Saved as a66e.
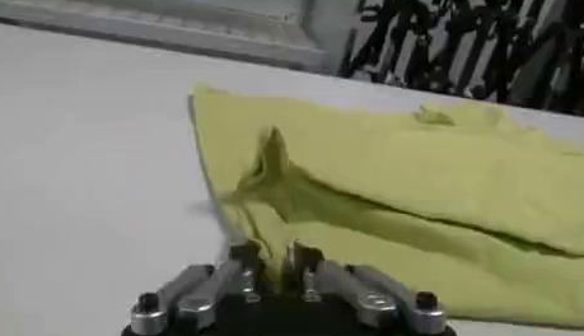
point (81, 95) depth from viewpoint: 0.368 metres
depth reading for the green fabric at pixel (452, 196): 0.342 metres
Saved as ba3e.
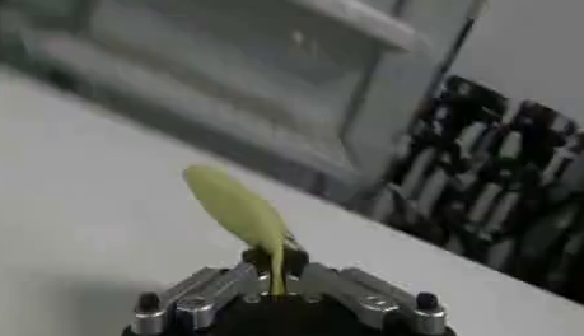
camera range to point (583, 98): 1.751 metres
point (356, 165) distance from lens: 1.147 metres
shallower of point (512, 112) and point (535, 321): Point (535, 321)
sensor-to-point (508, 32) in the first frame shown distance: 1.367 metres
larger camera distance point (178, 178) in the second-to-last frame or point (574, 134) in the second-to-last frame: Point (574, 134) in the second-to-last frame
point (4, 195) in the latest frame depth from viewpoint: 0.325 metres
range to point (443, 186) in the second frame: 1.199 metres
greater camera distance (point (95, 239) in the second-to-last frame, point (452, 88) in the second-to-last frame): Point (452, 88) in the second-to-last frame
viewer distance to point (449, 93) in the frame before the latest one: 1.306 metres
